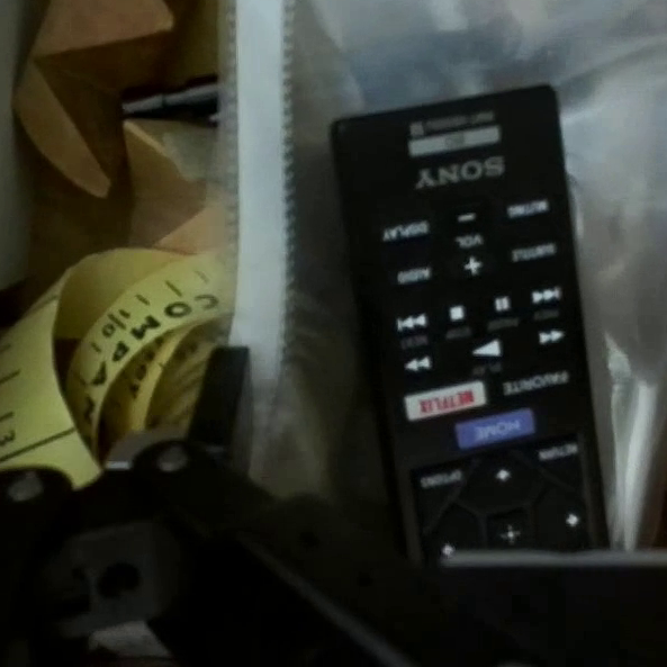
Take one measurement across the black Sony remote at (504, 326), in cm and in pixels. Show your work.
Real size ≈ 4.3 cm
Opposite edges: (363, 347), (582, 316)
Size in the image = sqrt((582 - 363)^2 + (347 - 316)^2) = 221 px
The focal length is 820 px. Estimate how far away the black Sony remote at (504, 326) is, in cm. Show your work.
Distance from the camera = focal length * real size / size in the image = 820 * 4.3 / 221 = 16.0 cm
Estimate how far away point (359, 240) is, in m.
0.15
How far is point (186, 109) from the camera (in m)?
0.17
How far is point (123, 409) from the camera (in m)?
0.15
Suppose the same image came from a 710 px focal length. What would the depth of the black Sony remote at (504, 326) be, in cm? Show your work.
Distance from the camera = focal length * real size / size in the image = 710 * 4.3 / 221 = 13.8 cm
